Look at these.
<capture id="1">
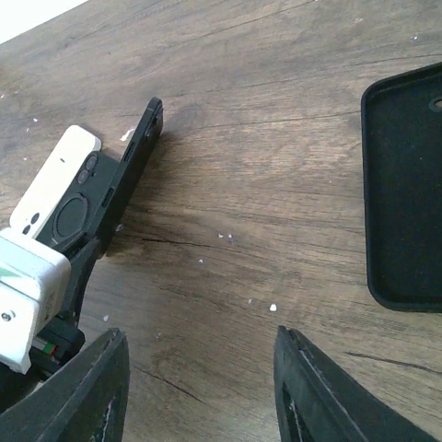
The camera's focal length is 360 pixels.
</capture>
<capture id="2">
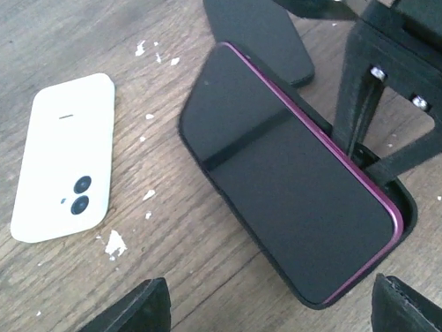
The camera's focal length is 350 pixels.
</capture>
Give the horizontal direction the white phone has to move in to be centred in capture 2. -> Right
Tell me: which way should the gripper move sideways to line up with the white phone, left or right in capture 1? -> Left
